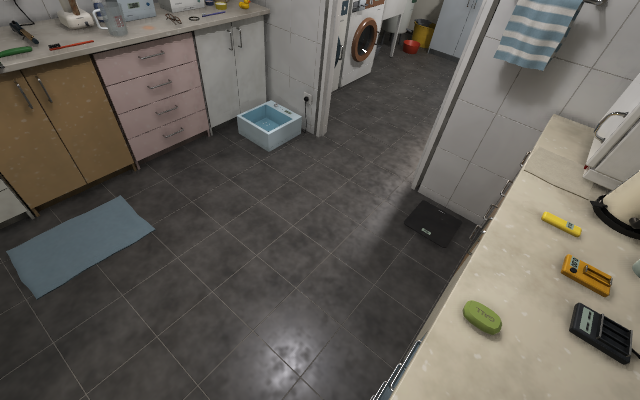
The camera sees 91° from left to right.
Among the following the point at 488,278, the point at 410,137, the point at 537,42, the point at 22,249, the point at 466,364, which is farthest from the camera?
the point at 410,137

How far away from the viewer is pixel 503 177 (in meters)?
1.846

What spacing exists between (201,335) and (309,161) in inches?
56.09

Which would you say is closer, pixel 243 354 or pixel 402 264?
pixel 243 354

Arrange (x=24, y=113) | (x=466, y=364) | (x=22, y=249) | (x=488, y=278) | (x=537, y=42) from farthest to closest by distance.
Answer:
(x=22, y=249) → (x=24, y=113) → (x=537, y=42) → (x=488, y=278) → (x=466, y=364)

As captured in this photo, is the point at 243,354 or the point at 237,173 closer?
the point at 243,354

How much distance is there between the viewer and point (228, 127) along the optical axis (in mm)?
2657

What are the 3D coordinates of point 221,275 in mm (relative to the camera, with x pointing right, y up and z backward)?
(-528, -404, -1685)

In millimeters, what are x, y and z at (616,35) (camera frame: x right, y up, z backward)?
(1189, 660, -1262)

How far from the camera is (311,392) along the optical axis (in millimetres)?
1338

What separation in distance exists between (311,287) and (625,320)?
122.2cm

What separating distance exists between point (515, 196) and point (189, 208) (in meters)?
1.755

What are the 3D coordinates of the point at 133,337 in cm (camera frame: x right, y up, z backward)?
(-84.6, -62.4, -142.7)

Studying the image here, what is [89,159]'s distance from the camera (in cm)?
188.7

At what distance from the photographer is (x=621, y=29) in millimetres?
1245

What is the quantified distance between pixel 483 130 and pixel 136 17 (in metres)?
2.148

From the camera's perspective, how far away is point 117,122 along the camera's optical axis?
1.943 m

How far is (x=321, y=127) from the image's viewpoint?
2.628 meters

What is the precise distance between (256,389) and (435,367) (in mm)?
957

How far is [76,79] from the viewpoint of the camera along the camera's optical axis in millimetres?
1634

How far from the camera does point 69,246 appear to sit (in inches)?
67.65

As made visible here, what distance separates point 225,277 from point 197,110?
1.301m
